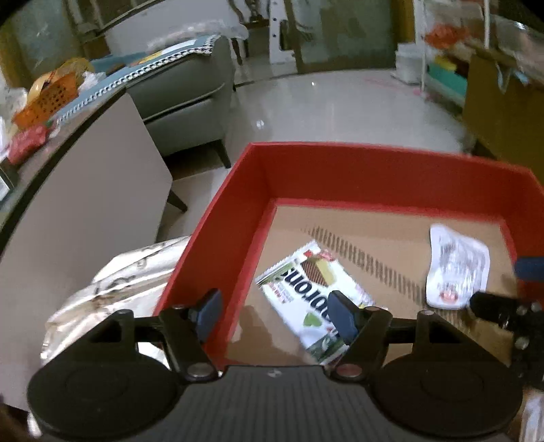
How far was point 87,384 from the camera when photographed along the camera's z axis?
0.041 meters

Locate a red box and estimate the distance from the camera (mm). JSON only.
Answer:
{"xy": [374, 170], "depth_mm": 204}

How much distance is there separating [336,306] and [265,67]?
6.606 feet

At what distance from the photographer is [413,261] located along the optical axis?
18.6cm

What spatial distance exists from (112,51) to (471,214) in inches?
132.88

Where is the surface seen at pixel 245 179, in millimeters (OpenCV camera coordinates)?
(-24, -48, 212)

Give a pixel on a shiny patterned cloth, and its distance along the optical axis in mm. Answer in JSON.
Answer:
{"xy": [118, 282], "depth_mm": 207}

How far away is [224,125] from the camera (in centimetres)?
68.8

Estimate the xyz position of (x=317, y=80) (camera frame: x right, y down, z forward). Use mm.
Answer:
(250, -885, 1232)

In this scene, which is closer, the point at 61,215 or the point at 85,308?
the point at 85,308

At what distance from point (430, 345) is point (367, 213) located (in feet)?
0.595

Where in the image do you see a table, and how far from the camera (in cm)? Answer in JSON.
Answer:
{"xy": [85, 163], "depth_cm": 29.7}

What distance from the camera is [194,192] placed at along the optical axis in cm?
73.9

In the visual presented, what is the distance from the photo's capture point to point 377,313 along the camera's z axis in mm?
99

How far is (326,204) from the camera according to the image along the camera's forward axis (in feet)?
0.806

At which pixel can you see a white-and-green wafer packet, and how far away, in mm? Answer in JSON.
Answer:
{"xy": [305, 286], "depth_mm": 185}

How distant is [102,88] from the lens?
0.476 m

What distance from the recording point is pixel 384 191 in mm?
217

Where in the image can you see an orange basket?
[47, 99]

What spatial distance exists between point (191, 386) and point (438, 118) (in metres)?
1.166

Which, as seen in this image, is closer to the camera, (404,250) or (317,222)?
(404,250)
